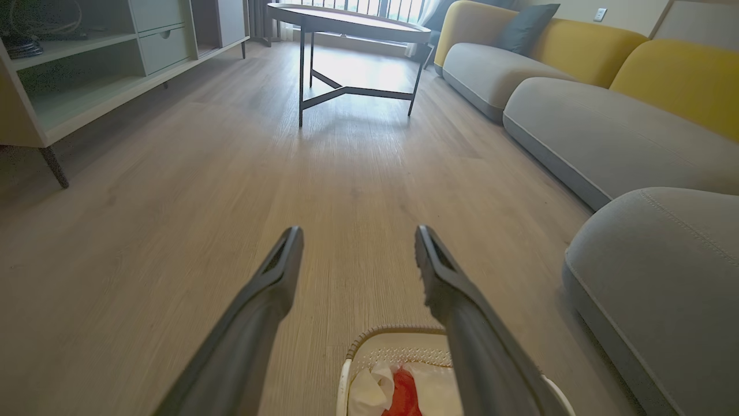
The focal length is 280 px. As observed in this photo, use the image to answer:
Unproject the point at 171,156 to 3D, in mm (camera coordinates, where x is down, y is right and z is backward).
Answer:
(-149, -700, -1003)

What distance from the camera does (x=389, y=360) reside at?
456 millimetres

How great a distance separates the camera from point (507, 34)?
2365mm

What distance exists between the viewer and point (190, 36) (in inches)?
52.93

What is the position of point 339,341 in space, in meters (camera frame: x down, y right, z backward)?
(0.282, -0.055, -0.559)

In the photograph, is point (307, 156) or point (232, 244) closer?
point (232, 244)

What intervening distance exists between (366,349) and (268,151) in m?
0.91

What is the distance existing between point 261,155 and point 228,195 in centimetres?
27.4

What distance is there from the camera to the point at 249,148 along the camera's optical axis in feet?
3.69

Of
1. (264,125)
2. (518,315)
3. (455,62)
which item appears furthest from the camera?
(455,62)

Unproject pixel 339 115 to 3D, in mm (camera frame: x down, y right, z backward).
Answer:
(-449, -153, -1532)

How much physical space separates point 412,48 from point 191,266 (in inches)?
130.93

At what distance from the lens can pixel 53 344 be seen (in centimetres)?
47.6

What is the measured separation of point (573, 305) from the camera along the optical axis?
65.7 cm

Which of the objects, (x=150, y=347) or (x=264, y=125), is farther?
(x=264, y=125)

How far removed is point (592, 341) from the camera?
0.63 metres

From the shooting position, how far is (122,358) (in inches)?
18.86

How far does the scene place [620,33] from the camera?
153.6 cm

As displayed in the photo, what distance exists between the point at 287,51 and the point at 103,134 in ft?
6.55

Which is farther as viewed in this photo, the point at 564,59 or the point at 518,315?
the point at 564,59

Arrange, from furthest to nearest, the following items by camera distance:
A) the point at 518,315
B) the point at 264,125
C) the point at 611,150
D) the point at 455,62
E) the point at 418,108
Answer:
1. the point at 455,62
2. the point at 418,108
3. the point at 264,125
4. the point at 611,150
5. the point at 518,315

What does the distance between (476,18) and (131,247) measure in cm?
286.9

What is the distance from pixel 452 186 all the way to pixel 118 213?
42.14 inches
